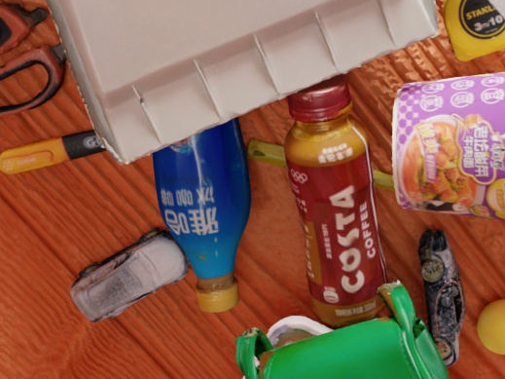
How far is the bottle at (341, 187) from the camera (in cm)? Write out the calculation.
Opposite edges: (314, 85), (356, 323)
Physical size ≈ 16.4 cm
Size in the image = √((356 − 314)² + (323 − 85)²) = 242 px
Focal length ≈ 890 px
Distance = focal length × physical size / size in the image = 890 × 16.4 / 242 = 60.3 cm
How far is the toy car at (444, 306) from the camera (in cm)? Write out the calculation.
Opposite edges: (434, 229), (452, 365)
Physical size ≈ 10.0 cm
Size in the image = √((452 − 434)² + (365 − 229)²) = 137 px
Distance = focal length × physical size / size in the image = 890 × 10.0 / 137 = 65.0 cm
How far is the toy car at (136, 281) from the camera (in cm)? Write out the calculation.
Opposite edges: (75, 305), (179, 245)
Physical size ≈ 8.7 cm
Size in the image = √((179 − 75)² + (305 − 245)²) = 120 px
Distance = focal length × physical size / size in the image = 890 × 8.7 / 120 = 64.5 cm
